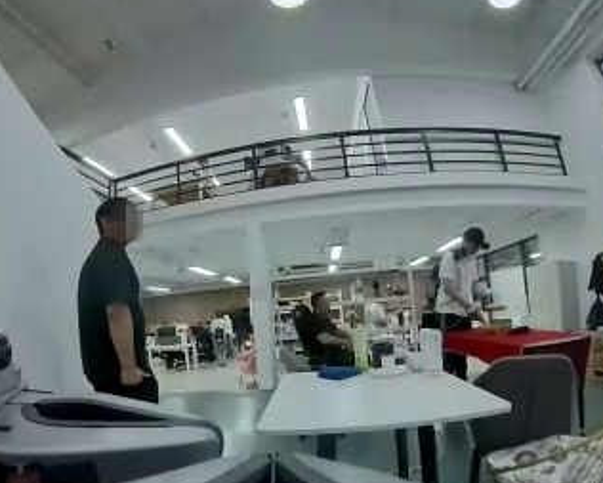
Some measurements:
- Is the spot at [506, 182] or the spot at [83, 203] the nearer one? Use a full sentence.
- Depth-wise, of the spot at [506, 182] and the spot at [83, 203], the nearer is the spot at [83, 203].
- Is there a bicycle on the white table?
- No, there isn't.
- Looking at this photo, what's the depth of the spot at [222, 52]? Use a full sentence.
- From the lens, the spot at [222, 52] is about 440 centimeters away.
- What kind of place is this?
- It is a bright indoor workspace with an upper balcony.
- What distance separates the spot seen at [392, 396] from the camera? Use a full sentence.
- By my estimate, the spot seen at [392, 396] is 80 centimeters from the camera.
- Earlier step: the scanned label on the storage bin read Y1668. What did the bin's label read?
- It read Y1668.
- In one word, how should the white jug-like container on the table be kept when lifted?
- Upright
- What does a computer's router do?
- Directs data between networks.
